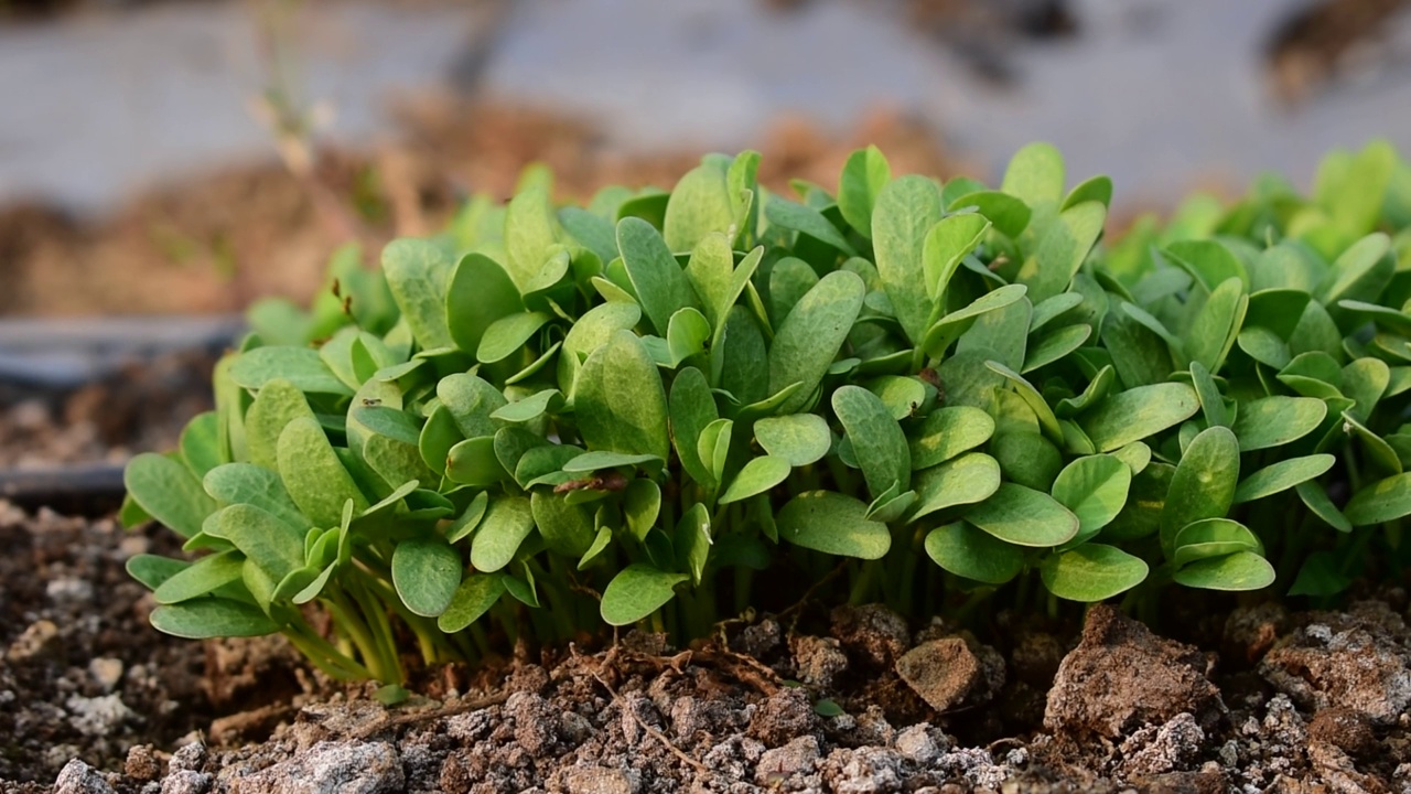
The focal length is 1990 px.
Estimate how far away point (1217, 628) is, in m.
0.34
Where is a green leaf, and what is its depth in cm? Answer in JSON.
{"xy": [906, 247], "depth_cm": 32.1}
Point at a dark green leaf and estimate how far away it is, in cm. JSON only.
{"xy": [832, 526], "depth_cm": 30.9}
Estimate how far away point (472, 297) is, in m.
0.32
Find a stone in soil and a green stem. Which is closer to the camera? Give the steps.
Stone in soil: at (1129, 682), depth: about 30.9 cm
Green stem: at (378, 629), depth: about 34.3 cm
Compare the depths: 30.9 < 34.3
Answer: stone in soil
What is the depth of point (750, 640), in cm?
32.4
